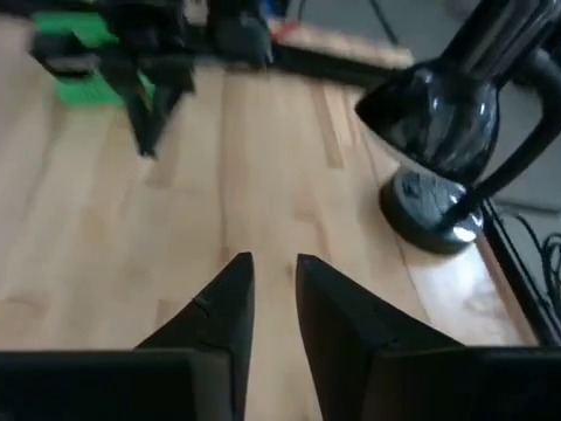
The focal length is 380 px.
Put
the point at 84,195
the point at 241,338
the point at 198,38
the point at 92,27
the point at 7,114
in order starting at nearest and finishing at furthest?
the point at 241,338
the point at 198,38
the point at 84,195
the point at 7,114
the point at 92,27

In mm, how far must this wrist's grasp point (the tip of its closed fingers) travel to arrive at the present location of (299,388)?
250

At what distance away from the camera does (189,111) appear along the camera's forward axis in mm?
488

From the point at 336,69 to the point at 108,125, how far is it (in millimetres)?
376

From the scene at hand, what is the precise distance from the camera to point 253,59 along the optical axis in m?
0.307

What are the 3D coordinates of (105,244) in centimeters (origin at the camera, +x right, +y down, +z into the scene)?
(-16.3, 3.2, 34.2)

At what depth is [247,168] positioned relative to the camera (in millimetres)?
457

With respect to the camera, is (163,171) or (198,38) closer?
(198,38)

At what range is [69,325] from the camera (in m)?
0.292

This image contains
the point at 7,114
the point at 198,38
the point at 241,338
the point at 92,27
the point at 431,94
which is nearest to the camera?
the point at 241,338

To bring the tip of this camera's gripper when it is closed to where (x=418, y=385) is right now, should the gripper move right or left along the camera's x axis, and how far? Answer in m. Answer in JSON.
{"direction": "right", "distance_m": 0.017}

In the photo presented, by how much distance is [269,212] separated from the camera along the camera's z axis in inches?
16.84

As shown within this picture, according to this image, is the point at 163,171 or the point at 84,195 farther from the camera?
the point at 163,171

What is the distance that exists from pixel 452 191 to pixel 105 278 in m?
0.422

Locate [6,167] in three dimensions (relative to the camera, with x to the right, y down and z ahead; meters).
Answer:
(-0.273, -0.042, 0.355)

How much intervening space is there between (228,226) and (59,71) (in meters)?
0.212

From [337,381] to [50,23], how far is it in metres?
0.520

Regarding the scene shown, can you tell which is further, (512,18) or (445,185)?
(445,185)

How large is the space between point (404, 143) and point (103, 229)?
0.922 ft

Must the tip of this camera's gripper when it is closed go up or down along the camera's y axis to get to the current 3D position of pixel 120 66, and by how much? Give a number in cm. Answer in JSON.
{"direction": "up", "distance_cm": 12.8}

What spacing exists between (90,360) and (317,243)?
39.3cm

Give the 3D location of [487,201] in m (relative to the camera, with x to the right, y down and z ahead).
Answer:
(0.272, -0.012, 0.527)

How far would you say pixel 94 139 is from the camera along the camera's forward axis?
41.2 centimetres

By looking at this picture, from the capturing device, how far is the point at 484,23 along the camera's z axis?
0.997 ft

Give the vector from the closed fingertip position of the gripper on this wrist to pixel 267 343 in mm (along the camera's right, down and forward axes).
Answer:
(-13, 99, 228)

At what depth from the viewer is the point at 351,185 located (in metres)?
0.496

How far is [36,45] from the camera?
279 millimetres
